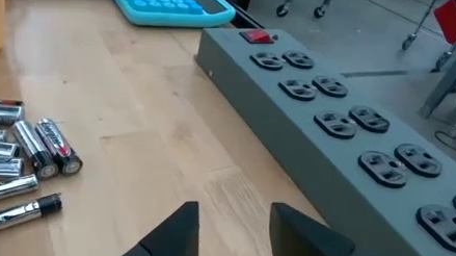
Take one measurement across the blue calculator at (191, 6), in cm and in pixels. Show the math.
Physical span ≈ 15.8 cm
Edge pixels: (115, 1), (234, 10)
Apparent span = sqrt((234 - 115)^2 + (10 - 1)^2) = 119 px
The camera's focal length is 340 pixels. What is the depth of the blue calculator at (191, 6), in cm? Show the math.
Depth = focal length * physical span / apparent span = 340 * 15.8 / 119 = 45.1 cm
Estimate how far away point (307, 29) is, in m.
3.047
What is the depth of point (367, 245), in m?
0.205
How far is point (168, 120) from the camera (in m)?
0.288
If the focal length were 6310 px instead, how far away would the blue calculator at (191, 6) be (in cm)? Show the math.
Depth = focal length * physical span / apparent span = 6310 * 15.8 / 119 = 837.8 cm
